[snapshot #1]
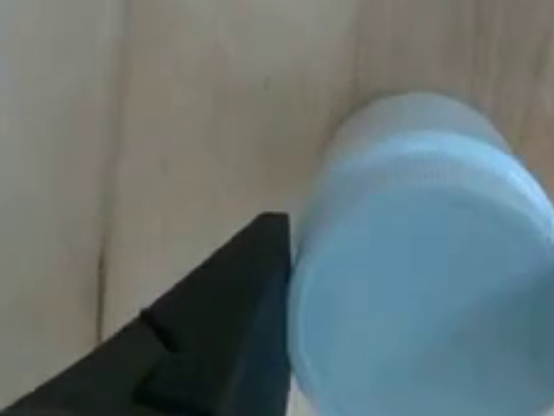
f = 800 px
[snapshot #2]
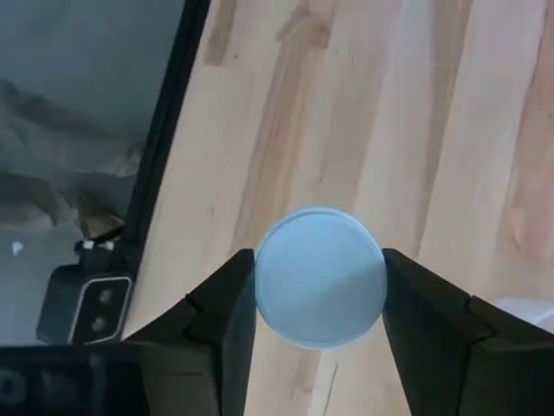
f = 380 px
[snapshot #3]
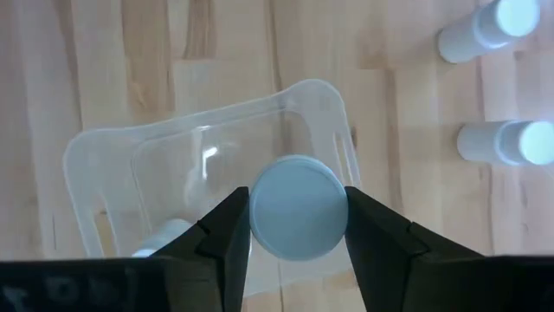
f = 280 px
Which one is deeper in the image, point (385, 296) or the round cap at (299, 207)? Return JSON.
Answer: {"answer": "round cap at (299, 207)"}
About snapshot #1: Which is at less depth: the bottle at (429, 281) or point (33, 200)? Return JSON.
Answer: {"answer": "bottle at (429, 281)"}
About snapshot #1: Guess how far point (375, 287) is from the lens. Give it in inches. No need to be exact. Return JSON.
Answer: {"answer_in": 4}
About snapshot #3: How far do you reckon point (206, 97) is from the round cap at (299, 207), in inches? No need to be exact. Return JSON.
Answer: {"answer_in": 8}
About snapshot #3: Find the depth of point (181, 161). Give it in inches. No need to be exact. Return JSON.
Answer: {"answer_in": 11}
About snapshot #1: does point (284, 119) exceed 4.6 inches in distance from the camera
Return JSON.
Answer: {"answer": true}
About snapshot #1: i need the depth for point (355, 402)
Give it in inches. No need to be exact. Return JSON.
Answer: {"answer_in": 4}
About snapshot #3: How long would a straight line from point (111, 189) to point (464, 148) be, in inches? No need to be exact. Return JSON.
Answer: {"answer_in": 14}
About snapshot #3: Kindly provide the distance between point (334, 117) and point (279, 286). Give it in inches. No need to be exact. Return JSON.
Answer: {"answer_in": 7}
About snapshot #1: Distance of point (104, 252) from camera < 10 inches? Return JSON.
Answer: {"answer": true}
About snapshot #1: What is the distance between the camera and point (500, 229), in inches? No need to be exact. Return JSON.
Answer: {"answer_in": 4}
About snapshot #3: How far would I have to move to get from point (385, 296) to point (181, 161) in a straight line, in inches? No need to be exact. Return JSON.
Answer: {"answer_in": 9}
